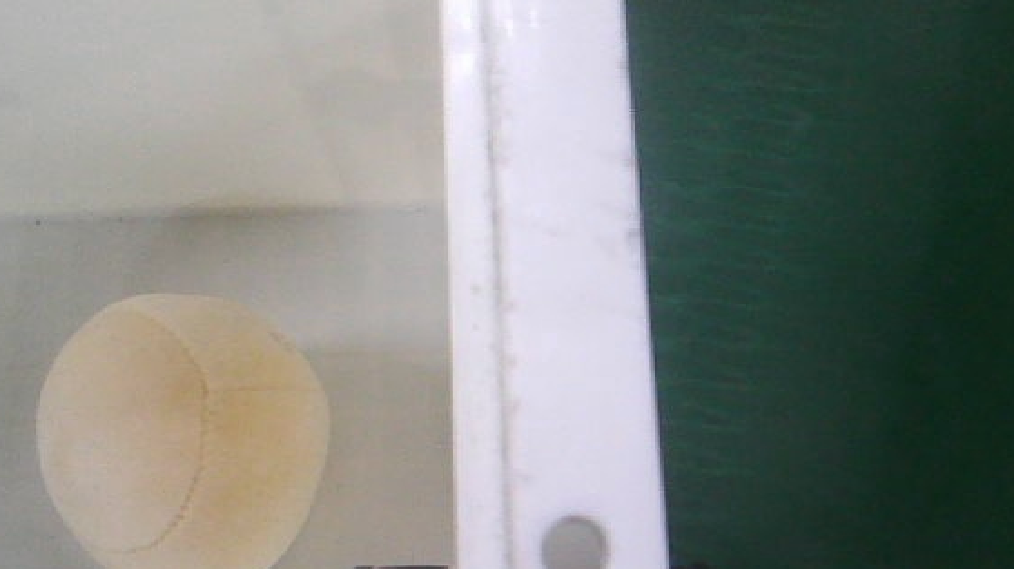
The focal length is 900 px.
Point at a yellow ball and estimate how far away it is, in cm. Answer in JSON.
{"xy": [184, 419], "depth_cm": 24.1}
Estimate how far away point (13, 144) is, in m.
0.274
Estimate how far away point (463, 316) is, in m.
0.091
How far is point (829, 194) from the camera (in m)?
0.381
